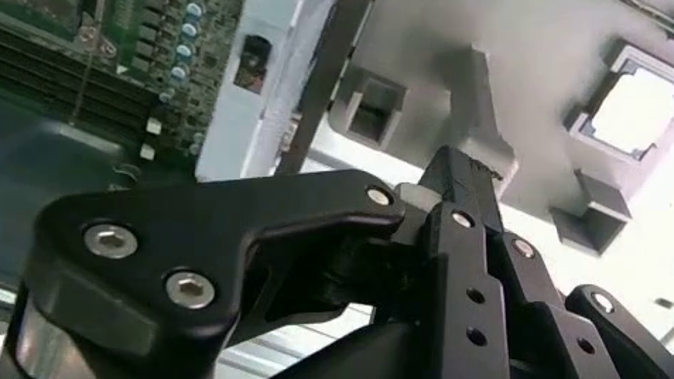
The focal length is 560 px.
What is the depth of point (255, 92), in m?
0.193
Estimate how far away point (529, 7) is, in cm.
33.0
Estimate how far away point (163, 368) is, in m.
0.067
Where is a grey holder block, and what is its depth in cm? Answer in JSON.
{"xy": [588, 232], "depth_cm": 39.2}
